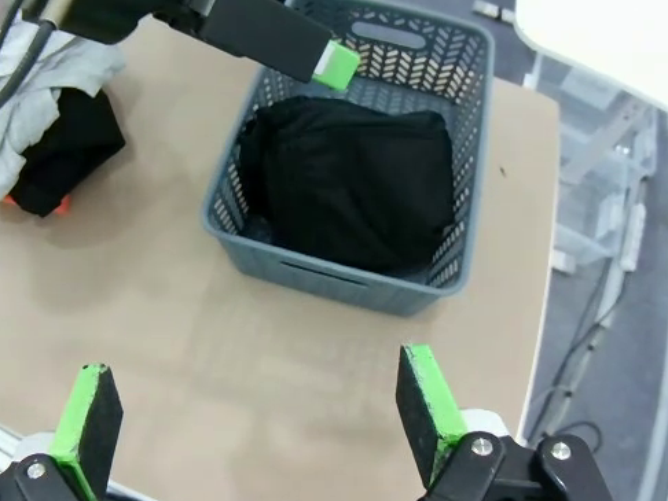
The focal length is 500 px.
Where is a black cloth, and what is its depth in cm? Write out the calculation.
Pixel: (349, 180)
Endpoints: (241, 171), (452, 197)
Span in the image = sqrt((452 - 241)**2 + (197 - 171)**2) = 213 px
True span ~ 19.4 cm
Depth = focal length * true span / span in the image = 500 * 19.4 / 213 = 45.5 cm
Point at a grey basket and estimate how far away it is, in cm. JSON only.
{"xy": [425, 59], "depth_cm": 53.4}
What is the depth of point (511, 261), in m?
0.505
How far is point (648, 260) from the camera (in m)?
1.387
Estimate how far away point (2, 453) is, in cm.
45.3
